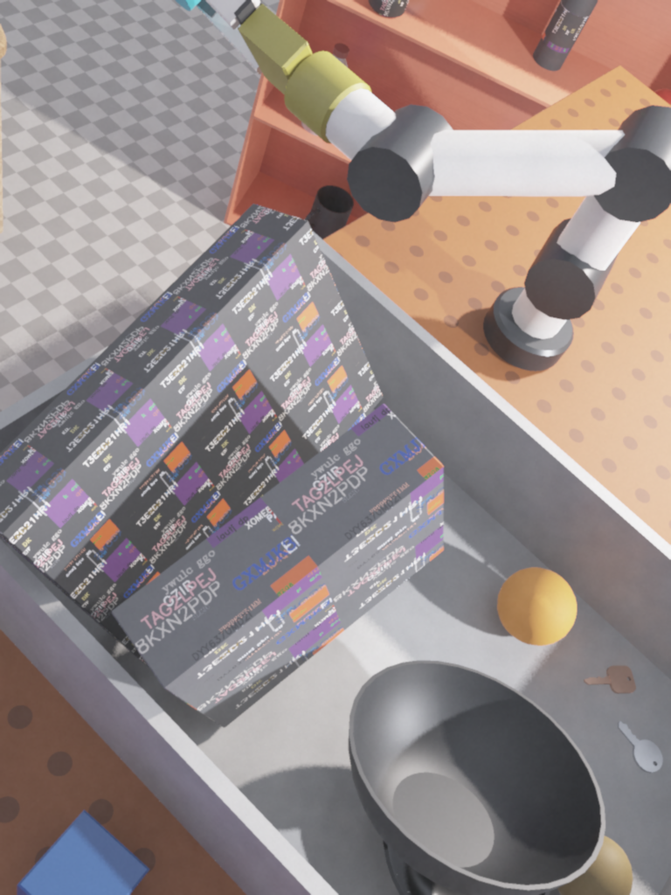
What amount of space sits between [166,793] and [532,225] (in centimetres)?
77.7

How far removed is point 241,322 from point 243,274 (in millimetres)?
32

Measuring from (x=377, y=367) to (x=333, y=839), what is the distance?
405mm

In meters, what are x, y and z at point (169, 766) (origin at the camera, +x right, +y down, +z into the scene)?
(-0.106, 0.205, 0.599)

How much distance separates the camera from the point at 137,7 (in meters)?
2.516

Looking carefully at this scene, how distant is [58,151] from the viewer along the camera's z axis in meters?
2.160

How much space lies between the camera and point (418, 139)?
0.779 metres

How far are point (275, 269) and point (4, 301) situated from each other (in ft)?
4.717

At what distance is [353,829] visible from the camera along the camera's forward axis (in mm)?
690

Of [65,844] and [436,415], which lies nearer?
[65,844]

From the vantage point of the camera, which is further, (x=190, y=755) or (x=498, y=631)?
(x=498, y=631)

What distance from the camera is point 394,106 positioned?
2.046 m

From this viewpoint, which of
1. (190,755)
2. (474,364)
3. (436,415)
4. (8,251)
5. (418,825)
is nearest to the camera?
(190,755)

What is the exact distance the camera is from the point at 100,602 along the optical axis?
0.622m

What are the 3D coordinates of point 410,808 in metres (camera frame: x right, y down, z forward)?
(0.053, 0.253, 0.657)

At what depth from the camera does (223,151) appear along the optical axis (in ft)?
7.597

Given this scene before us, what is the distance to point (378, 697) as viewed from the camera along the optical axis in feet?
2.222
